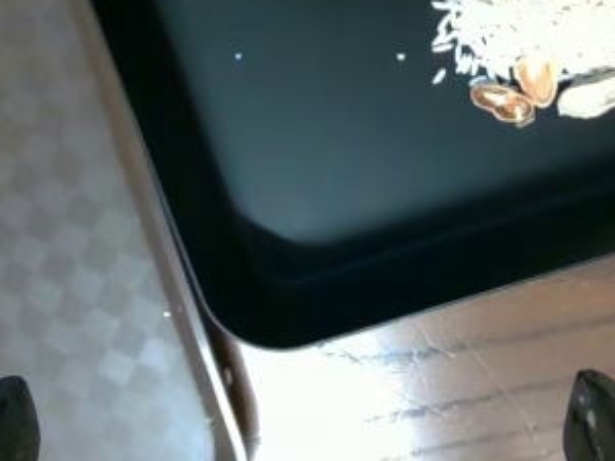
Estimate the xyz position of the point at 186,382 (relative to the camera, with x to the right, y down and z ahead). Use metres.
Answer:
(-0.047, 0.059, 0.260)

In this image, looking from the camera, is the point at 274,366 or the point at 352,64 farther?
the point at 274,366

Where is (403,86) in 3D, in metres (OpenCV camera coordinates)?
(0.033, -0.050, 0.227)

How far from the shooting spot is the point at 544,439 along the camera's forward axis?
0.845 ft

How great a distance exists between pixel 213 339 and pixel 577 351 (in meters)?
0.134

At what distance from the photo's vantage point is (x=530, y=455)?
26.0 centimetres

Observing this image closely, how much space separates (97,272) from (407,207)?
0.119m

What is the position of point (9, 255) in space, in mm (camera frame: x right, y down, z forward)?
(-115, 10, 253)

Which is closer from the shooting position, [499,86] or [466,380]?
[499,86]

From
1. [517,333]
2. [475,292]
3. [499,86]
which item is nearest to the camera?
[475,292]

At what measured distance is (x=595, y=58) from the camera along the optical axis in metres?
0.218

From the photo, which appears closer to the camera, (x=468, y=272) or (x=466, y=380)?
(x=468, y=272)

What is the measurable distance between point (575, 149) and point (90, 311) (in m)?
0.187

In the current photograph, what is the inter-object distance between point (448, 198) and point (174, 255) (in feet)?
0.334

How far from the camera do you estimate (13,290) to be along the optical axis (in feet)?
0.841

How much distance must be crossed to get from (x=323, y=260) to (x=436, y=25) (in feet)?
0.300

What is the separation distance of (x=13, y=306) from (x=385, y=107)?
16.2cm

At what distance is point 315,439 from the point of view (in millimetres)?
264

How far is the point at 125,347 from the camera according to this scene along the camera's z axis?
10.19 inches

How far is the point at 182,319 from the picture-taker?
25.3 centimetres

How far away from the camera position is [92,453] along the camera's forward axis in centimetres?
27.1

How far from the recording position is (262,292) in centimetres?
24.1

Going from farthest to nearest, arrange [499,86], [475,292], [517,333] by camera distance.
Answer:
[517,333], [499,86], [475,292]
